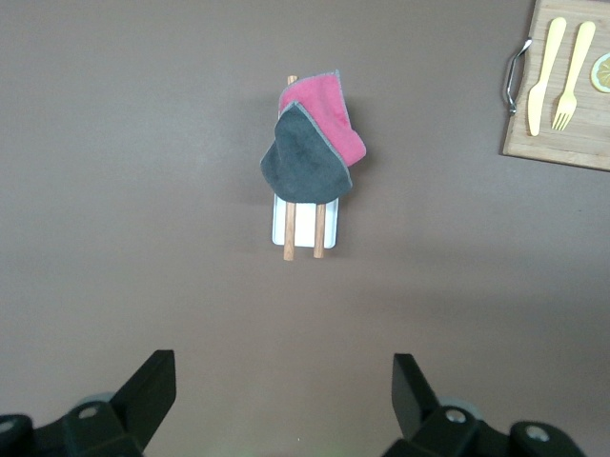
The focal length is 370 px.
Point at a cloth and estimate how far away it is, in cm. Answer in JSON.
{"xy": [303, 168], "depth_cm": 48.1}
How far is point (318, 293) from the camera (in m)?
0.638
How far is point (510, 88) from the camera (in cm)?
57.9
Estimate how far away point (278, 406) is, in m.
0.666
